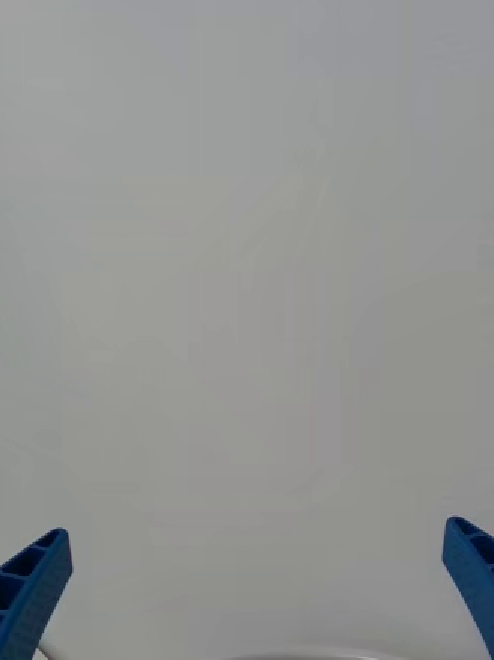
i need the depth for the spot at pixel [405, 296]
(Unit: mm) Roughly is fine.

Roughly 195 millimeters.

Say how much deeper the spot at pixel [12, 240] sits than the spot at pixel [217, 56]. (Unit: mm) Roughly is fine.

Estimated 154 millimeters.

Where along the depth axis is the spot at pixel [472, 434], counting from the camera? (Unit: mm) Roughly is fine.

Estimated at 189 millimeters.

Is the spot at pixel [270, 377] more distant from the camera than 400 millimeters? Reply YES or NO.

NO

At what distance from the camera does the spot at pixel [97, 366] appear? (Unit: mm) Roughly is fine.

347 millimeters, roughly.

